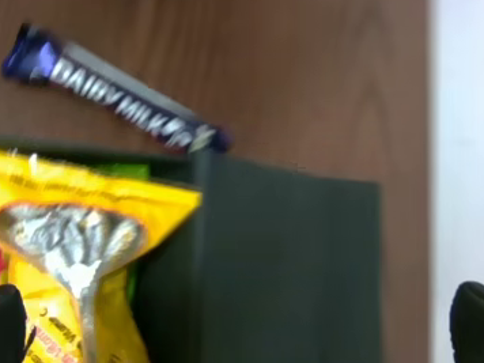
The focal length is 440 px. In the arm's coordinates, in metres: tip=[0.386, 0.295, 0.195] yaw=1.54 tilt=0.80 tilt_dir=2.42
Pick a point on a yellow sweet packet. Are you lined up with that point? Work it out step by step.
Yellow sweet packet: pixel (46, 201)
Going straight down, the gripper lands at: (70, 267)
Offset right in the image ≈ -0.013 m
Offset up in the image ≈ 0.031 m
Image right, in the arm's axes = (cos(yaw), sin(yaw)) = (cos(1.54), sin(1.54)) = (0.031, 1.000)
Image up, in the arm's axes = (-sin(yaw), cos(yaw)) = (-1.000, 0.031)
Move = offset right × image right + offset up × image up = -0.013 × (0.031, 1.000) + 0.031 × (-1.000, 0.031) = (-0.031, -0.012) m
Target = tip + move = (0.386, 0.295) + (-0.031, -0.012) = (0.355, 0.283) m
Distance to move = √((-0.031)² + (-0.012)²) = 0.033 m
Lined up (within 0.02 m)? 0.033 ≥ 0.02, so no
